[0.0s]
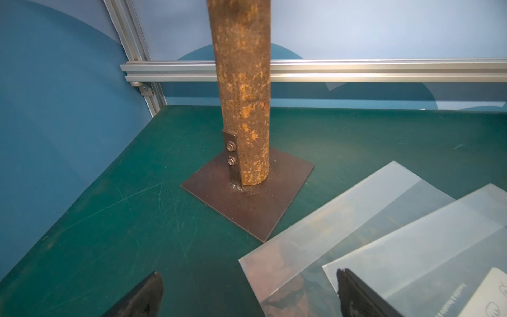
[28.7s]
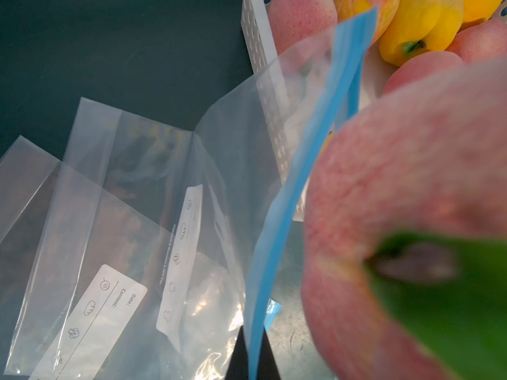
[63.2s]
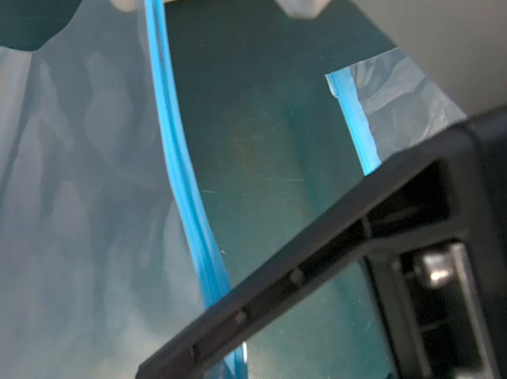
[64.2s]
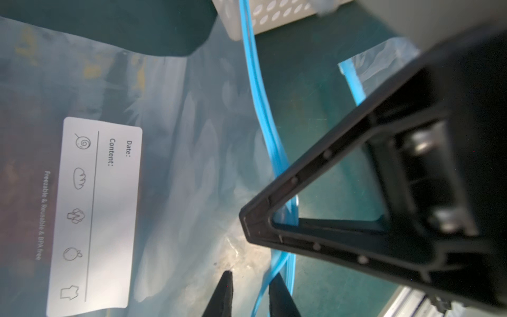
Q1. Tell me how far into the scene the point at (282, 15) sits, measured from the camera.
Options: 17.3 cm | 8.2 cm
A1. 17.3 cm

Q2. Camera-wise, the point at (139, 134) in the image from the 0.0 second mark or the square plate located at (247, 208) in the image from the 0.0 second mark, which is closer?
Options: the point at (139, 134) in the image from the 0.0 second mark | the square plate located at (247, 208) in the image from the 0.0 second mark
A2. the square plate located at (247, 208) in the image from the 0.0 second mark

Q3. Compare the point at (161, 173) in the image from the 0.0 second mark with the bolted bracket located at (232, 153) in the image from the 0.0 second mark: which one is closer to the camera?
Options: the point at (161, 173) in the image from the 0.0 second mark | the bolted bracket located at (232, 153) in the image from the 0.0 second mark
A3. the bolted bracket located at (232, 153) in the image from the 0.0 second mark

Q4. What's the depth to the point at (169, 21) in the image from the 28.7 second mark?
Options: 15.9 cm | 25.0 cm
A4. 25.0 cm

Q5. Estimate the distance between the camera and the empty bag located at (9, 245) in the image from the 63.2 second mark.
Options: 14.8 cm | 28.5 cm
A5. 14.8 cm

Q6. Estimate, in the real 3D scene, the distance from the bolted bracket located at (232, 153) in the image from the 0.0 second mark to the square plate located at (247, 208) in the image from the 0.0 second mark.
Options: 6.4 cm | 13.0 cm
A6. 6.4 cm

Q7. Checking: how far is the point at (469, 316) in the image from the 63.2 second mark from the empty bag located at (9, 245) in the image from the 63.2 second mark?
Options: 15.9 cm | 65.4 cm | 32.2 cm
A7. 15.9 cm

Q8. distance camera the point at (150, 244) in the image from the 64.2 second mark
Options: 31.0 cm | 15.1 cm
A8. 15.1 cm

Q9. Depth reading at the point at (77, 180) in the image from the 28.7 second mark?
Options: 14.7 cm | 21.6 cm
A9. 21.6 cm

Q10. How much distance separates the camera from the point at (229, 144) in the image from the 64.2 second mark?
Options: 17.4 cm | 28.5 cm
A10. 17.4 cm

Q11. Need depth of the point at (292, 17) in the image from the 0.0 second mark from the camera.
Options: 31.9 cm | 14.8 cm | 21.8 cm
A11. 31.9 cm

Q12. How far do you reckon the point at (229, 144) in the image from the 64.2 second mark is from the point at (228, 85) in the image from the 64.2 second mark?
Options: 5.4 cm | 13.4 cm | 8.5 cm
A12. 5.4 cm

